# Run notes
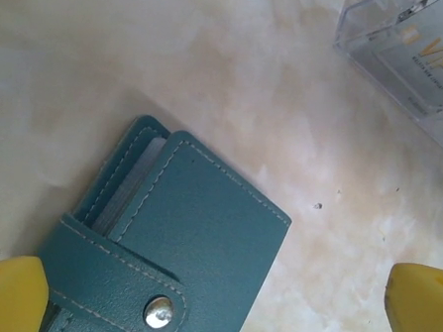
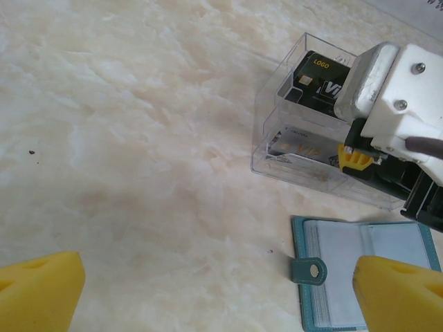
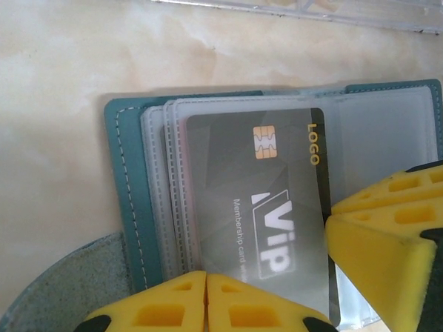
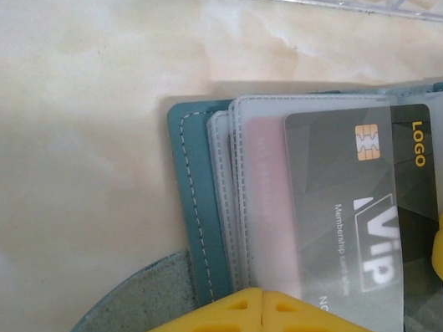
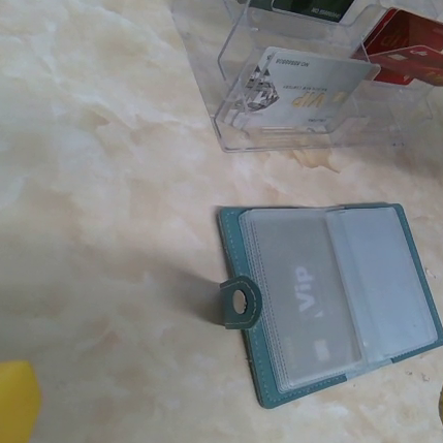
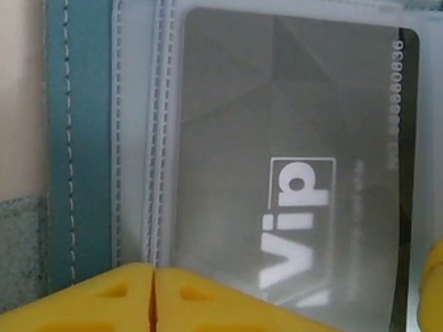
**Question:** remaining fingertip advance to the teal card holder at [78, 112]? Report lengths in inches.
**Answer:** 0.4 in

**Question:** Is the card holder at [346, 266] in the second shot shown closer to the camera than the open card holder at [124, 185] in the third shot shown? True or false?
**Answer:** false

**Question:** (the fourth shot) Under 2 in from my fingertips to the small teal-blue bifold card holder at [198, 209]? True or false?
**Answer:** true

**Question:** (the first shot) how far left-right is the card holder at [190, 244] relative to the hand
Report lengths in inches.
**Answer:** 0.3 in left

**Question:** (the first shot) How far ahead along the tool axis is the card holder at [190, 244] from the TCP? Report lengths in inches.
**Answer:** 1.2 in

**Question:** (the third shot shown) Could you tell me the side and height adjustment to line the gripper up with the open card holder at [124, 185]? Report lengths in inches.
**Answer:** 1.0 in left and 1.2 in up

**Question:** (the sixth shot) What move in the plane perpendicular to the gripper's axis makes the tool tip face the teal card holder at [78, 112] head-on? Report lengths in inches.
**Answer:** 0.5 in left and 1.3 in up

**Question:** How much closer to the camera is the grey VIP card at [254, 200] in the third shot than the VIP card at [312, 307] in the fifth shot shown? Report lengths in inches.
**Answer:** 4.7 in

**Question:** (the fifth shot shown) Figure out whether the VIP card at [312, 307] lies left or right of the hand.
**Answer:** right

